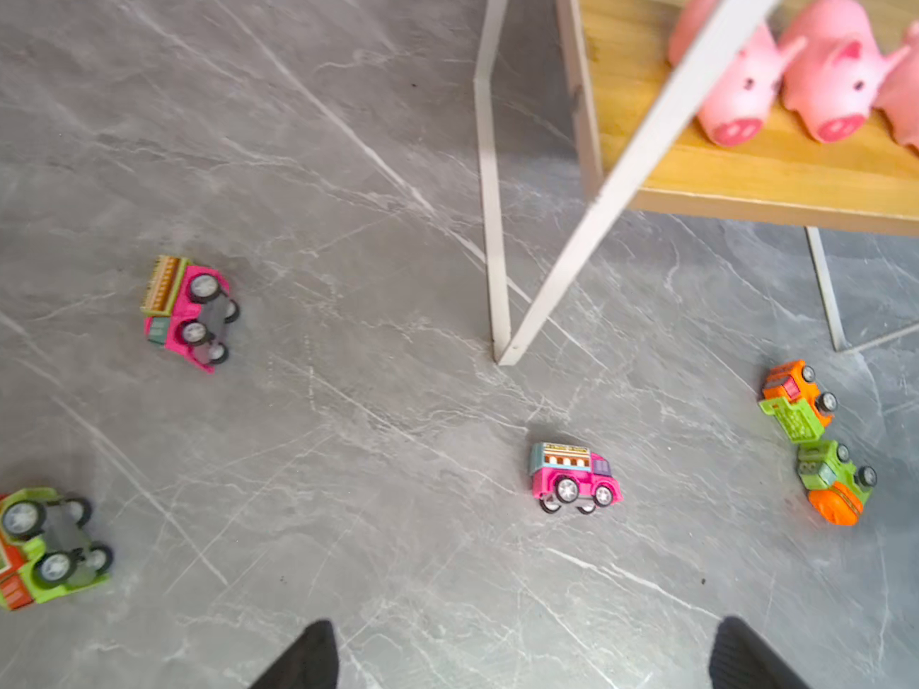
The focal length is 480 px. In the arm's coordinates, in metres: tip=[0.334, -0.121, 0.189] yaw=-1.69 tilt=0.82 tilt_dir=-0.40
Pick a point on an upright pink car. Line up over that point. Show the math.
Upright pink car: pixel (575, 477)
Where the gripper would land: (430, 580)
Error right in the picture: about 0.074 m
Error up in the picture: about 0.049 m
Picture right, in the arm's axes = (cos(yaw), sin(yaw)) = (cos(-1.69), sin(-1.69)) = (-0.119, -0.993)
Picture up, in the arm's axes = (-sin(yaw), cos(yaw)) = (0.993, -0.119)
Move = error right * picture right + error up * picture up = 0.074 * (-0.119, -0.993) + 0.049 * (0.993, -0.119) = (0.040, -0.079) m
Goal = tip + move = (0.334, -0.121) + (0.040, -0.079) = (0.374, -0.200) m
Distance to move = sqrt(0.040^2 + (-0.079)^2) = 0.089 m
Lined up to begin with (within 0.02 m)? 0.089 >= 0.02, so no
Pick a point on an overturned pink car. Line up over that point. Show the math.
Overturned pink car: pixel (191, 311)
Where the gripper would land: (430, 580)
Error right in the picture: about -0.124 m
Error up in the picture: about 0.118 m
Picture right, in the arm's axes = (cos(yaw), sin(yaw)) = (cos(-1.69), sin(-1.69)) = (-0.119, -0.993)
Picture up, in the arm's axes = (-sin(yaw), cos(yaw)) = (0.993, -0.119)
Move = error right * picture right + error up * picture up = -0.124 * (-0.119, -0.993) + 0.118 * (0.993, -0.119) = (0.132, 0.109) m
Goal = tip + move = (0.334, -0.121) + (0.132, 0.109) = (0.466, -0.012) m
Distance to move = sqrt(0.132^2 + 0.109^2) = 0.171 m
Lined up to begin with (within 0.02 m)? 0.171 >= 0.02, so no
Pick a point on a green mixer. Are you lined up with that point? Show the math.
Green mixer: pixel (833, 483)
Where the gripper would land: (430, 580)
Error right in the picture: about 0.261 m
Error up in the picture: about 0.050 m
Picture right, in the arm's axes = (cos(yaw), sin(yaw)) = (cos(-1.69), sin(-1.69)) = (-0.119, -0.993)
Picture up, in the arm's axes = (-sin(yaw), cos(yaw)) = (0.993, -0.119)
Move = error right * picture right + error up * picture up = 0.261 * (-0.119, -0.993) + 0.050 * (0.993, -0.119) = (0.019, -0.265) m
Goal = tip + move = (0.334, -0.121) + (0.019, -0.265) = (0.353, -0.386) m
Distance to move = sqrt(0.019^2 + (-0.265)^2) = 0.266 m
Lined up (within 0.02 m)? 0.266 >= 0.02, so no
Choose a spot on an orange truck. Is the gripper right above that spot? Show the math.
Orange truck: pixel (796, 400)
Where the gripper would land: (430, 580)
Error right in the picture: about 0.240 m
Error up in the picture: about 0.102 m
Picture right, in the arm's axes = (cos(yaw), sin(yaw)) = (cos(-1.69), sin(-1.69)) = (-0.119, -0.993)
Picture up, in the arm's axes = (-sin(yaw), cos(yaw)) = (0.993, -0.119)
Move = error right * picture right + error up * picture up = 0.240 * (-0.119, -0.993) + 0.102 * (0.993, -0.119) = (0.073, -0.250) m
Goal = tip + move = (0.334, -0.121) + (0.073, -0.250) = (0.407, -0.371) m
Distance to move = sqrt(0.073^2 + (-0.250)^2) = 0.260 m
Lined up (within 0.02 m)? 0.260 >= 0.02, so no
